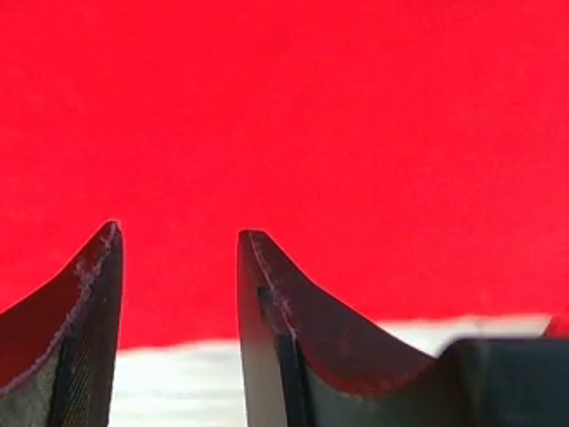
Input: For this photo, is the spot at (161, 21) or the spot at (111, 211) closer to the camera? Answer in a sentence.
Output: In the comparison between the spot at (161, 21) and the spot at (111, 211), the closer to the camera is the spot at (161, 21).
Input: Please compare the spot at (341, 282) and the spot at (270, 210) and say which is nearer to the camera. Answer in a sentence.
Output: Looking at the spot at (341, 282) and the spot at (270, 210), the camera sits closer to the spot at (270, 210).
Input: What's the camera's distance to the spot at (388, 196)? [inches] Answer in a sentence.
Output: Seen from the camera, the spot at (388, 196) lies at a depth of 11.5 in.
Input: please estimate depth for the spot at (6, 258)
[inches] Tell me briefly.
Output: The spot at (6, 258) is at a depth of 9.8 in.
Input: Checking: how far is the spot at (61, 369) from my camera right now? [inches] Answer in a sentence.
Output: The camera is separated from the spot at (61, 369) by 2.9 in.
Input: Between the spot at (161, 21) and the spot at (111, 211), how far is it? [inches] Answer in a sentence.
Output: Taking depth into account, the spot at (111, 211) and the spot at (161, 21) are 3.0 in apart.
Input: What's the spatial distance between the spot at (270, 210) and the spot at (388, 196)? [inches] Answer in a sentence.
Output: The distance separating the spot at (270, 210) and the spot at (388, 196) is roughly 2.0 in.
